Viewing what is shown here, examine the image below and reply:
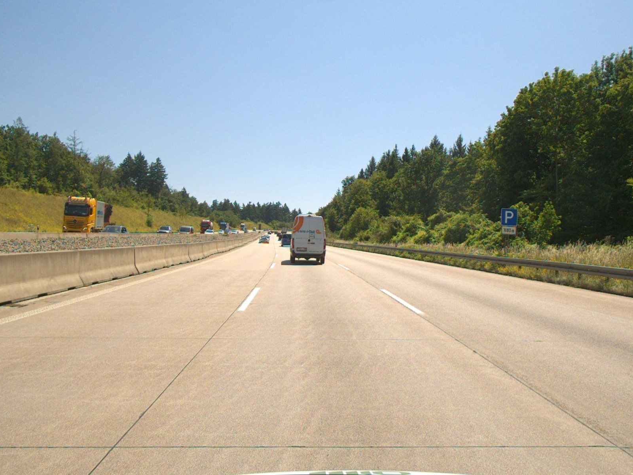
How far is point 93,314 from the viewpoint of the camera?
12.4 metres

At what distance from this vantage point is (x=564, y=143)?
6421 cm

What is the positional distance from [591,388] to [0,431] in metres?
5.54

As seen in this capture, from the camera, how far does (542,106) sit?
2496 inches

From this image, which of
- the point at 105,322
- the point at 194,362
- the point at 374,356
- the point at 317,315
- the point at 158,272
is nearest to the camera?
the point at 194,362

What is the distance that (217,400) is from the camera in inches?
238

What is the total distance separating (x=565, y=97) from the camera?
61.8m

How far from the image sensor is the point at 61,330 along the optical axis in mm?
10324

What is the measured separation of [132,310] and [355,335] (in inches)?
207

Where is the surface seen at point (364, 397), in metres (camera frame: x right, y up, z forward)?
(0.46, -1.47, 6.19)

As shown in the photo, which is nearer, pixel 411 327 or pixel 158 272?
pixel 411 327

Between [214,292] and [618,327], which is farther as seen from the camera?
[214,292]

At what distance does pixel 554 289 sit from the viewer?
64.6ft

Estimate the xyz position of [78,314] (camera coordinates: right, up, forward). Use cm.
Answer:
(-460, -142, 1241)

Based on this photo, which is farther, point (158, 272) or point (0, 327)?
point (158, 272)

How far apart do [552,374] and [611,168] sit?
207ft

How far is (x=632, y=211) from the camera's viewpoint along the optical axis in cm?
5663

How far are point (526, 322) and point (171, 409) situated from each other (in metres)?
7.98

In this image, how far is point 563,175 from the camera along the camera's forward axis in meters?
62.6

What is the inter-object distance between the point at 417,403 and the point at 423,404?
100mm

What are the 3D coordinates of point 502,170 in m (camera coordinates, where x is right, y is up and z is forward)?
(21.44, 7.42, 73.43)

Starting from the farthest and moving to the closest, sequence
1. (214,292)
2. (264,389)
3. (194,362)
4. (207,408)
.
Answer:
1. (214,292)
2. (194,362)
3. (264,389)
4. (207,408)

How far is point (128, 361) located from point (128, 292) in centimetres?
974
